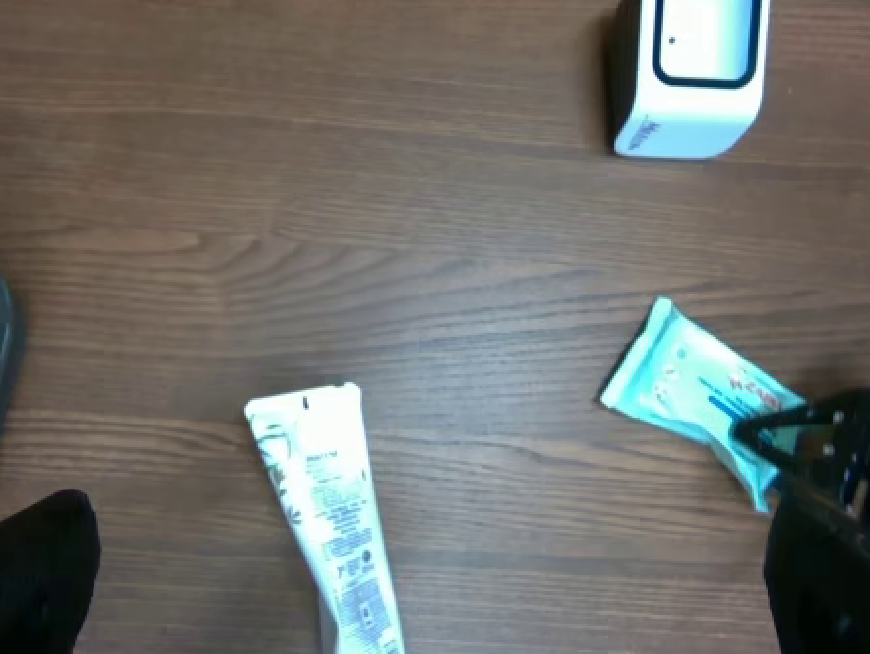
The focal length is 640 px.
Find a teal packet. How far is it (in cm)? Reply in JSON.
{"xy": [687, 387], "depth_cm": 42.6}
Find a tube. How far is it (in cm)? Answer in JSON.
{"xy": [308, 420], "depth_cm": 38.5}
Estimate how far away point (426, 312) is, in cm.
43.5
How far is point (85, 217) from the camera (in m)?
0.426
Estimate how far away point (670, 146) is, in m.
0.462
